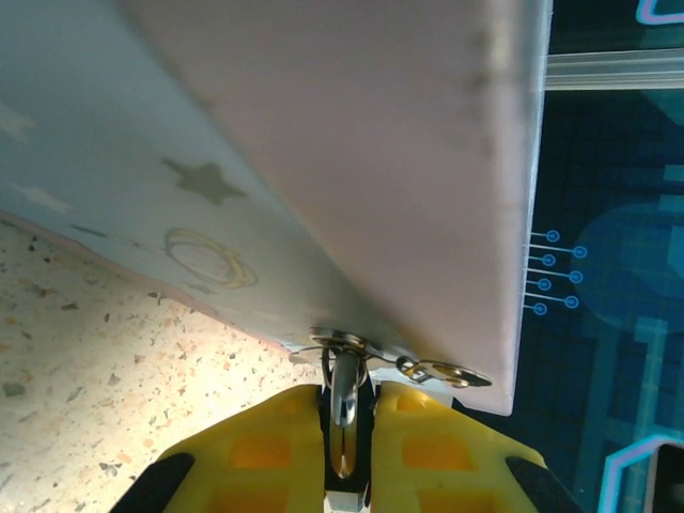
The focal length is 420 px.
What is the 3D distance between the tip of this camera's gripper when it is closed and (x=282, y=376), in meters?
0.078

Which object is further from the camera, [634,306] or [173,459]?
[634,306]

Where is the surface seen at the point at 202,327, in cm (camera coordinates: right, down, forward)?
(-4.1, 2.1, 12.2)

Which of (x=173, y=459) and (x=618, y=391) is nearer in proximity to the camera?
(x=173, y=459)

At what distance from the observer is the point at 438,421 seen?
74 mm

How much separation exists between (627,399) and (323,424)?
2.066ft

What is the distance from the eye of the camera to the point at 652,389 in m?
0.542

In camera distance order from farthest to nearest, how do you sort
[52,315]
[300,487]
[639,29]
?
[639,29], [52,315], [300,487]

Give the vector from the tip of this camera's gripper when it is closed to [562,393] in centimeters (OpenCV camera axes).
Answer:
(31.1, 16.1, 49.0)

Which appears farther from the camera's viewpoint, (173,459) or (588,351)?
(588,351)

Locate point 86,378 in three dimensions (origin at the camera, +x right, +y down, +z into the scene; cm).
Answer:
(-5.7, 2.7, 9.2)

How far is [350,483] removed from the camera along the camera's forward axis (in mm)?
74

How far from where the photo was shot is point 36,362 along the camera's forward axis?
0.269 feet

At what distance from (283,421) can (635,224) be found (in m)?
0.666

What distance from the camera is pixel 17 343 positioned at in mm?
78

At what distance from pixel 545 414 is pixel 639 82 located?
1.629 feet

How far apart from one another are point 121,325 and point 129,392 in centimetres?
1.8

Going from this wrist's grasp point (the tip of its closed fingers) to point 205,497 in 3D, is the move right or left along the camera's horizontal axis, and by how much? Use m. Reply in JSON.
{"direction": "left", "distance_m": 0.021}

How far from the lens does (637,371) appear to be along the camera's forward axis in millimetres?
552

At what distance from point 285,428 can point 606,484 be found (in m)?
0.654

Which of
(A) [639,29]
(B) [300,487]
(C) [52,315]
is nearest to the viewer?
(B) [300,487]

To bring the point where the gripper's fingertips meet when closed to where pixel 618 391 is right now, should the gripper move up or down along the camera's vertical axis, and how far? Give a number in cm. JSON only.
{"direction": "down", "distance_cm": 14.9}

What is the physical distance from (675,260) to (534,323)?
19.9 cm

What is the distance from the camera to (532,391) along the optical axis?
1.966 ft

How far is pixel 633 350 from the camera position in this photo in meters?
0.558

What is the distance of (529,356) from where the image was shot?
0.609 meters

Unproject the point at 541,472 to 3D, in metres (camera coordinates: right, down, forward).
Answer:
(0.029, 0.031, 0.059)
